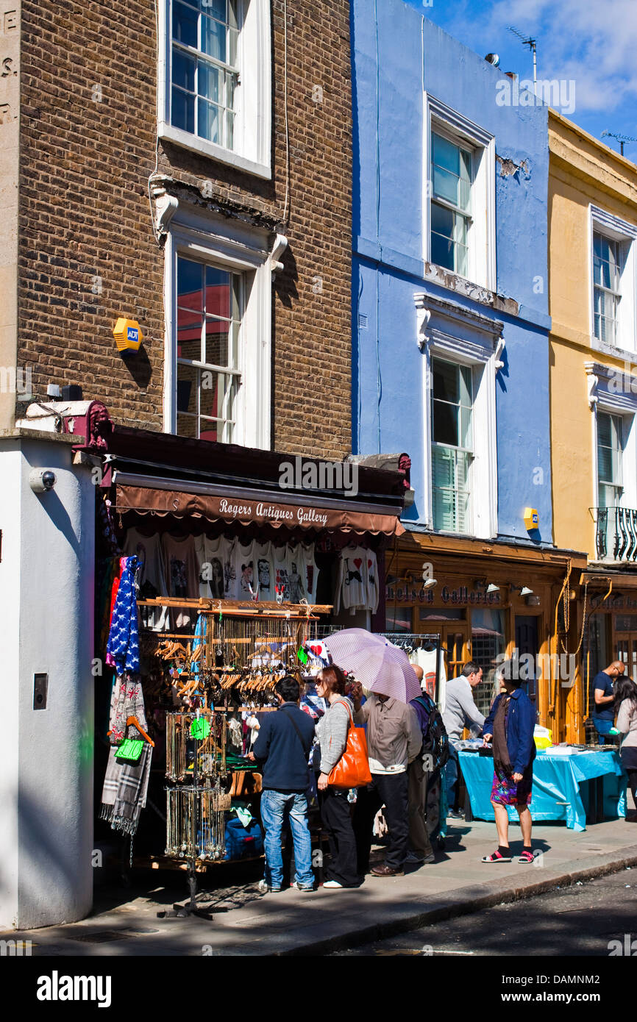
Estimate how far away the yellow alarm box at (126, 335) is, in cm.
1096.9
